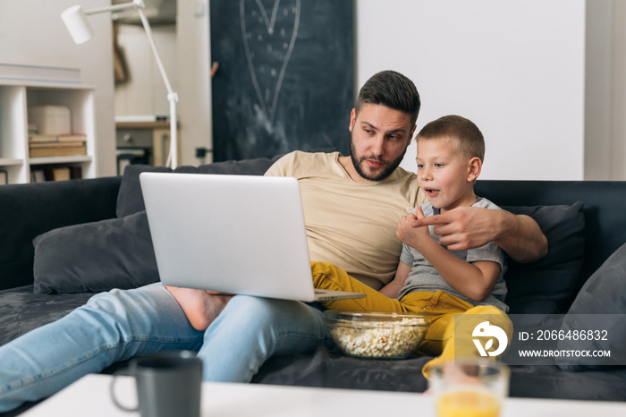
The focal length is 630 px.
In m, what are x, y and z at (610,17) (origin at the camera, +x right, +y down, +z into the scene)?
(1.43, -0.92, 3.01)

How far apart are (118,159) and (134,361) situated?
4.45 m

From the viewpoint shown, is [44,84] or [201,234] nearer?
[201,234]

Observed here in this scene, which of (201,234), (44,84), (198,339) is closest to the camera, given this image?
(201,234)

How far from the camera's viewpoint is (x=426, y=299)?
4.91 feet

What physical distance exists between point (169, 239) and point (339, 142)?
98.6 inches

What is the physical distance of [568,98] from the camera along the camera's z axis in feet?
9.71

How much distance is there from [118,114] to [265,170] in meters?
3.43

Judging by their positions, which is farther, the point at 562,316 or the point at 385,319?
the point at 562,316

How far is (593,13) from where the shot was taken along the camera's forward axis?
117 inches

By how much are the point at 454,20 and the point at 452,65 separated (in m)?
0.23

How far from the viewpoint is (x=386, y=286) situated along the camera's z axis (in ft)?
5.55

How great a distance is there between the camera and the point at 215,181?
1.12 m

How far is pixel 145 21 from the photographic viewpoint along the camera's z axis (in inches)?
109

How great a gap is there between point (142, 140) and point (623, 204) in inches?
160

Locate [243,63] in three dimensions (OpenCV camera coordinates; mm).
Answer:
(-430, -901, 3896)

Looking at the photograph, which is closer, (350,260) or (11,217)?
(350,260)

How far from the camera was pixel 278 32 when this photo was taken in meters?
3.79

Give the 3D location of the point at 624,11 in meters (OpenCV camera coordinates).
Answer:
(1.44, -0.91, 2.90)

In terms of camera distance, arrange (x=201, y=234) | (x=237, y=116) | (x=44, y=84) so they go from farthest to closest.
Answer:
(x=237, y=116) → (x=44, y=84) → (x=201, y=234)

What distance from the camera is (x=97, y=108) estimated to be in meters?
3.83

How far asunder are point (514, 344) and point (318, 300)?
0.52 m

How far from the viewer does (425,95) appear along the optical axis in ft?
10.9
